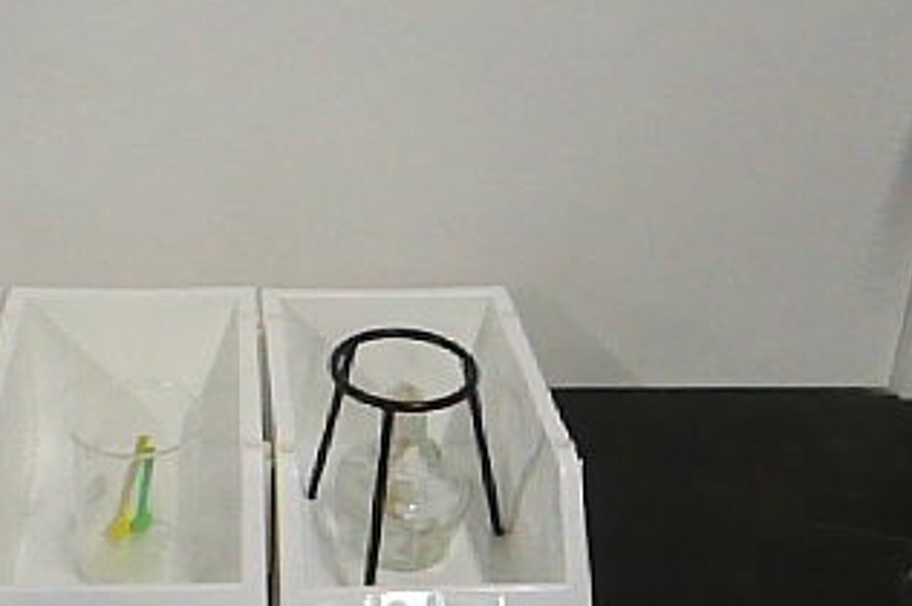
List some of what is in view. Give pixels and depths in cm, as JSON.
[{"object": "black metal tripod stand", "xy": [344, 356], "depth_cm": 88.6}, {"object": "yellow green plastic spoons", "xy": [137, 515], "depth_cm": 82.1}, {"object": "glass flask under tripod", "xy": [399, 515], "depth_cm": 81.3}, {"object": "glass beaker in middle bin", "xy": [131, 506], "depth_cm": 82.5}]
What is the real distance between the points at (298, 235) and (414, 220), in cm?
7.7
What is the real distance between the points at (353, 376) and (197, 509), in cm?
13.0
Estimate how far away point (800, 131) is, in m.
0.921
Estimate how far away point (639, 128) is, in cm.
91.1
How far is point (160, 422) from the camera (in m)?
0.910
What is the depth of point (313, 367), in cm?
89.3
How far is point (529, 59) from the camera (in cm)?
88.9
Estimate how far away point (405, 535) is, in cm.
83.9
